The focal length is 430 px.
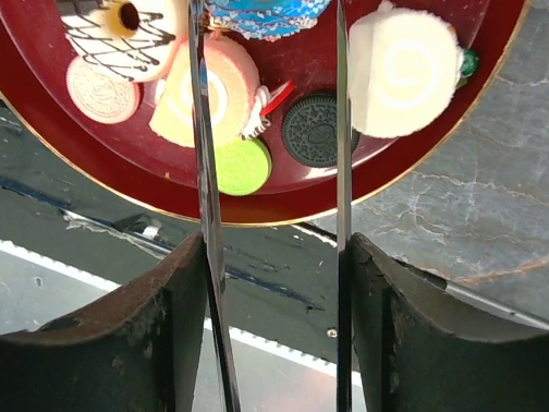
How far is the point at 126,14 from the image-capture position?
8.90 inches

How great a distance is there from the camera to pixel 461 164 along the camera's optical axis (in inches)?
10.32

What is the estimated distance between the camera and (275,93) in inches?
9.20

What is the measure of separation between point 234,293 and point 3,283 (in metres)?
0.203

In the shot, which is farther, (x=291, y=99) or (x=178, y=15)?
(x=291, y=99)

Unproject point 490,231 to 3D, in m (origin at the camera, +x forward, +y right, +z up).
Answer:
(0.283, 0.146, -0.017)

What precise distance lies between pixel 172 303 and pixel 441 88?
0.172 meters

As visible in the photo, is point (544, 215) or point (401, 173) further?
point (544, 215)

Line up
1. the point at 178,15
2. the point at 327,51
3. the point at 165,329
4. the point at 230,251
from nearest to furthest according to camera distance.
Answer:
the point at 165,329, the point at 178,15, the point at 327,51, the point at 230,251

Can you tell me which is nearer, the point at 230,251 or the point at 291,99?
the point at 291,99

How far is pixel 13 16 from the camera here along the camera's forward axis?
251mm

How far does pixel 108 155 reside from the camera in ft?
0.930

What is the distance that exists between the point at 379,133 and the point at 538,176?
0.400 feet

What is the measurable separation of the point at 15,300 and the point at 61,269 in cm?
6.7

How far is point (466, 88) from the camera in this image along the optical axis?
0.218m

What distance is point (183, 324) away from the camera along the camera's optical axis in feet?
0.275

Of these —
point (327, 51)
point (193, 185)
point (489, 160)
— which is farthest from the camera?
point (193, 185)

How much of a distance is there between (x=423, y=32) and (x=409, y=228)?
0.140 meters

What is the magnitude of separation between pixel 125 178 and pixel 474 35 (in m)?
0.224

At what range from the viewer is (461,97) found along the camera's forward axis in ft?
0.721

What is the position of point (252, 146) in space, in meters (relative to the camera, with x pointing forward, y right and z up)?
(0.261, -0.014, 0.036)

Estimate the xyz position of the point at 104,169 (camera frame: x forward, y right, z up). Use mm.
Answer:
(278, -111, 24)

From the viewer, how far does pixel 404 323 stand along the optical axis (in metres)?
0.076
